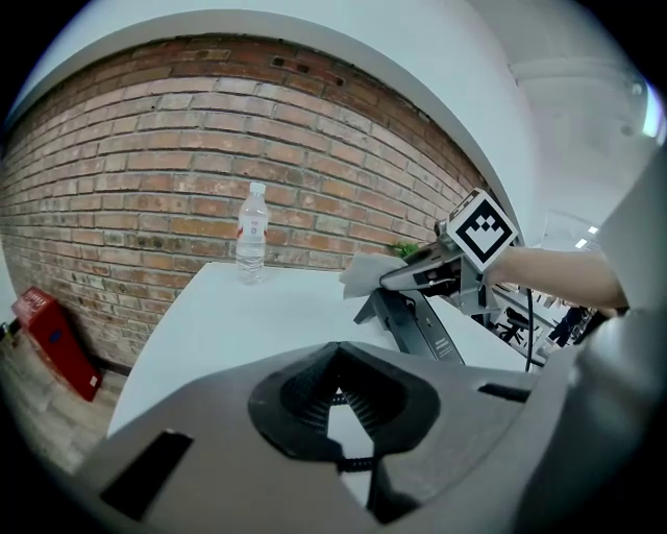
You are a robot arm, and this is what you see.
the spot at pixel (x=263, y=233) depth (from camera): 0.31 m
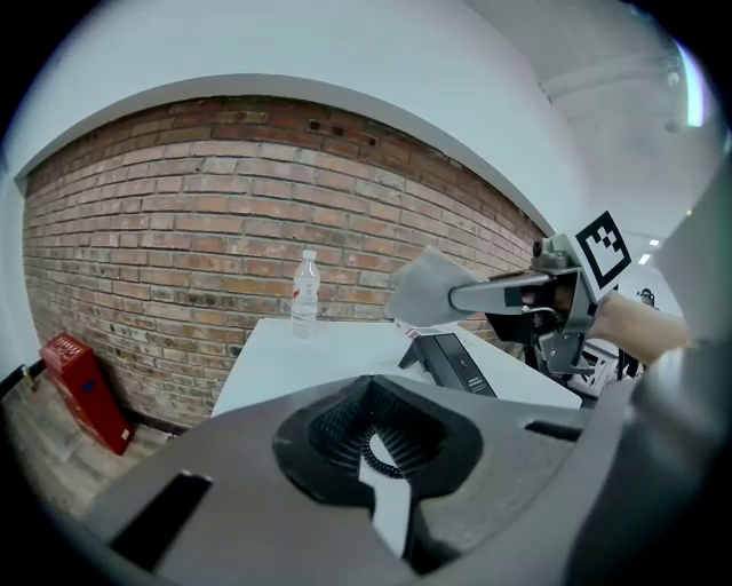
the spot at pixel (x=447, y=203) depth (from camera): 0.62 m
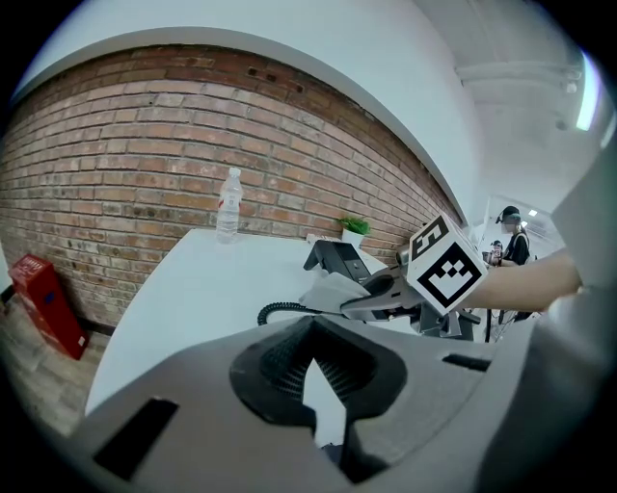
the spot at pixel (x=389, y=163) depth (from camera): 0.73 m
